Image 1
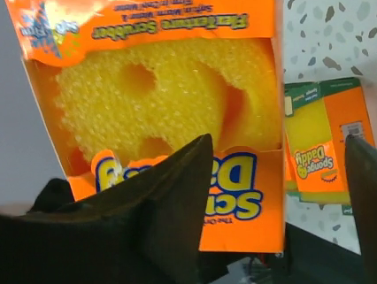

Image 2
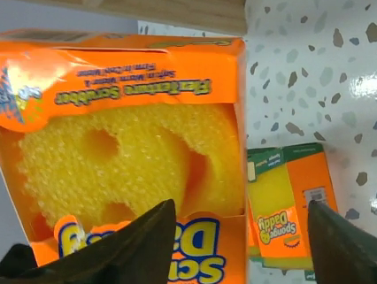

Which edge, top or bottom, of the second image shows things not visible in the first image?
top

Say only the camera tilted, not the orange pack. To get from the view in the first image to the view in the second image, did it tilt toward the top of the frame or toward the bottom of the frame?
toward the top of the frame

